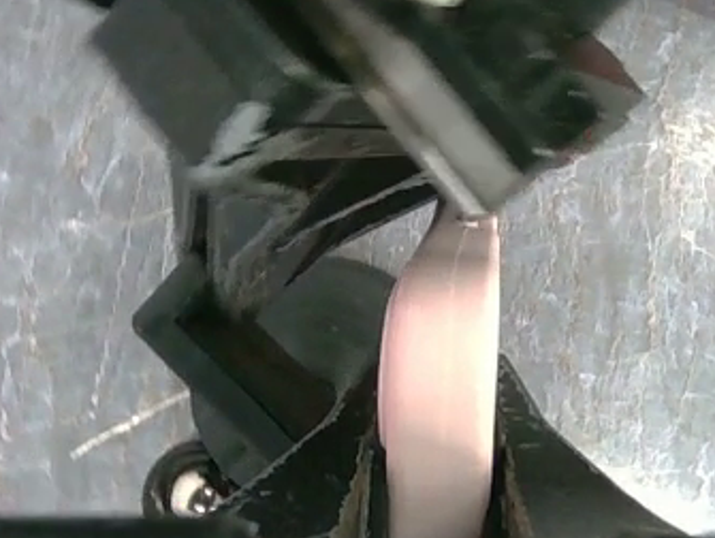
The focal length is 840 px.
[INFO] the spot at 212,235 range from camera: 16.1 centimeters
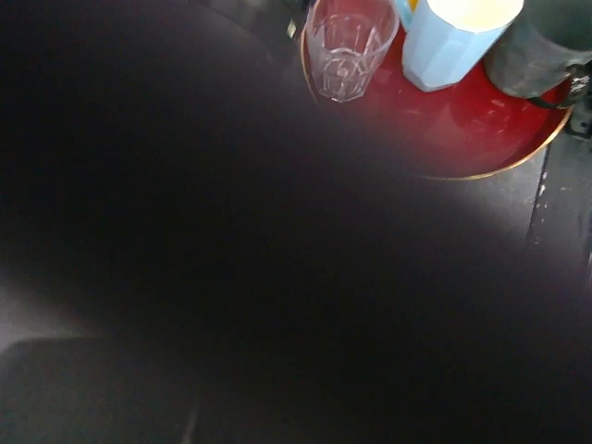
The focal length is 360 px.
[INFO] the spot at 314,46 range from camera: 35.4 centimeters
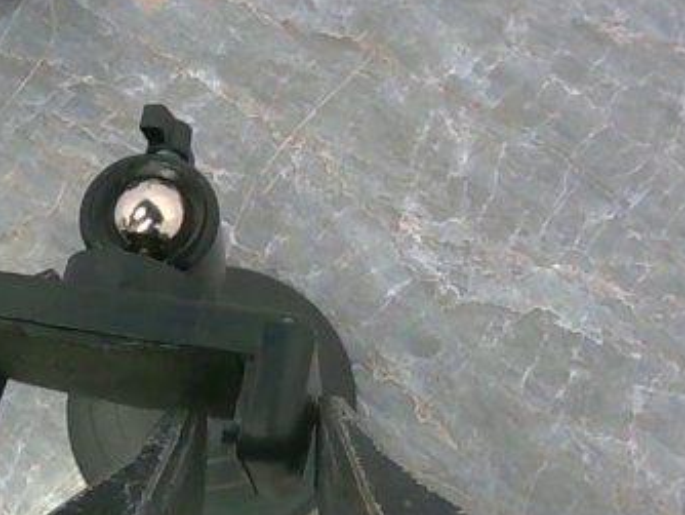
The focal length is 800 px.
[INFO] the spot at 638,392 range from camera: 32.9 centimeters
